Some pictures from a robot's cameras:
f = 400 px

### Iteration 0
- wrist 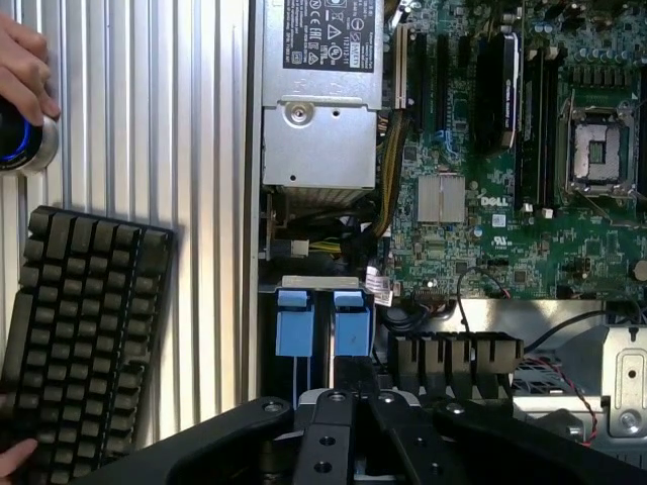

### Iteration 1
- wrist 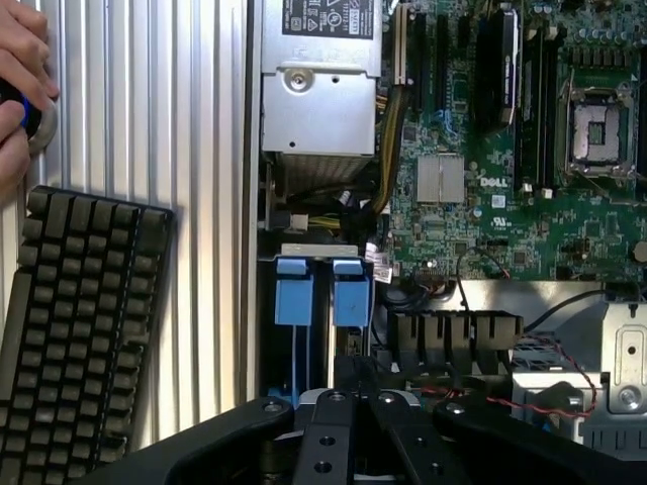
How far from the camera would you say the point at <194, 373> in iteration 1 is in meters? Maybe 0.393 m.
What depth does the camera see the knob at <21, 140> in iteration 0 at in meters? Roughly 0.341 m.
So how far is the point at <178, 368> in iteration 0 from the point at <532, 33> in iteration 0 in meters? Just about 0.469 m.
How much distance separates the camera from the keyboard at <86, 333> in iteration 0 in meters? Roughly 0.348 m from the viewpoint.
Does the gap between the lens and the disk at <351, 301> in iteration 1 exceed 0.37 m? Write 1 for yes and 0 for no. 0
